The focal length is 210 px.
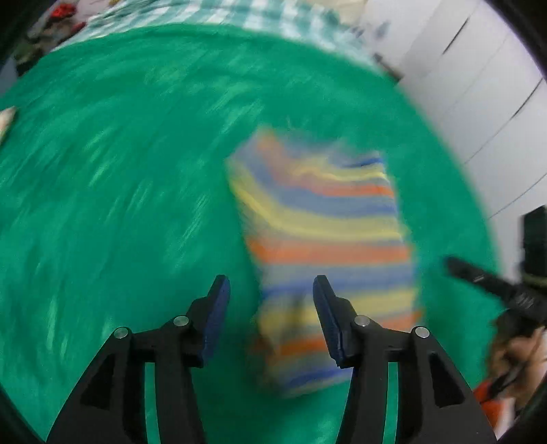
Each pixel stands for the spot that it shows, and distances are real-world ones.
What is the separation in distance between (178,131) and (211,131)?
49mm

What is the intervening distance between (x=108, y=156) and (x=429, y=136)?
0.926 m

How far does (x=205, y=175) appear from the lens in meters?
0.246

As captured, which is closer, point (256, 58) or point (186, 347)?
point (186, 347)

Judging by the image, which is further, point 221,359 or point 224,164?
point 224,164

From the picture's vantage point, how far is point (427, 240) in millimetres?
330

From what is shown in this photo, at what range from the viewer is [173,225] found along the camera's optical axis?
0.686ft

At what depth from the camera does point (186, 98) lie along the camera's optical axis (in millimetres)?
294

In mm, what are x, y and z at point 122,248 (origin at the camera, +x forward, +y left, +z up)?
(180, 155, -24)

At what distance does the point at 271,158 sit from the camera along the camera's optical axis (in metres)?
0.284

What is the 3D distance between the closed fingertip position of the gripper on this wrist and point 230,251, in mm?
99

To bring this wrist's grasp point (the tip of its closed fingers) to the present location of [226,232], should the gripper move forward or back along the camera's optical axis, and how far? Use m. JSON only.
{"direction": "forward", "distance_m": 0.096}

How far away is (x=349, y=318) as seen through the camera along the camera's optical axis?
0.261 ft

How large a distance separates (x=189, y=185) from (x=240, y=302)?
0.474 feet

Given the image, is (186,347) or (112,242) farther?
(112,242)

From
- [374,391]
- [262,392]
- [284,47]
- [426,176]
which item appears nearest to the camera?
[374,391]

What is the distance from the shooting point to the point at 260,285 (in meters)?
0.210

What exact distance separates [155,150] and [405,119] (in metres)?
0.752

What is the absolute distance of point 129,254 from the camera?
0.180 m

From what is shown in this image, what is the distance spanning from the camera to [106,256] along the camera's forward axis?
17.0 centimetres

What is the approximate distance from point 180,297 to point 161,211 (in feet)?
0.314

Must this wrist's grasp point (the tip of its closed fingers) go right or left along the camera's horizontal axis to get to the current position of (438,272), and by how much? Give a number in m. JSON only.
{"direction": "right", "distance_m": 0.328}

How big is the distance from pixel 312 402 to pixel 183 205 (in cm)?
26.8

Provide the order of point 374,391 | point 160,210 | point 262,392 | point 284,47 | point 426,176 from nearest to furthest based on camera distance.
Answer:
1. point 374,391
2. point 262,392
3. point 160,210
4. point 426,176
5. point 284,47

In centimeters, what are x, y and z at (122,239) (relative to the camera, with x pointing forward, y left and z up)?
(18.3, 15.7, -1.6)

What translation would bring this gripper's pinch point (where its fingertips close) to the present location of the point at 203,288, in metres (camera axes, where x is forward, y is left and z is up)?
(0.063, 0.066, -0.028)

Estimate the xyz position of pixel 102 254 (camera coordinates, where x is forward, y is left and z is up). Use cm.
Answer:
(16.9, 17.7, -3.2)
